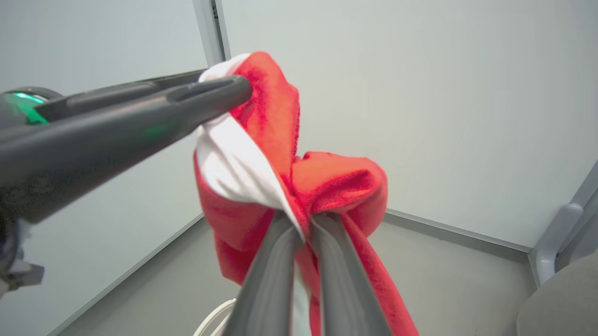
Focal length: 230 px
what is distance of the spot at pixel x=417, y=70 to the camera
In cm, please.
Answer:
~51.7cm
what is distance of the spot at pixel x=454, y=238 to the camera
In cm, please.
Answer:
~70.5cm
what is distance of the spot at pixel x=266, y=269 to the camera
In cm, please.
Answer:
~6.3cm
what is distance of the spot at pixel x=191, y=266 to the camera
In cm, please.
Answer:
~68.0cm
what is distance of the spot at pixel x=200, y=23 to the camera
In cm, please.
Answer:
~61.3cm
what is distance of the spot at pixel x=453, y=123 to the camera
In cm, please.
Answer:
~53.2cm
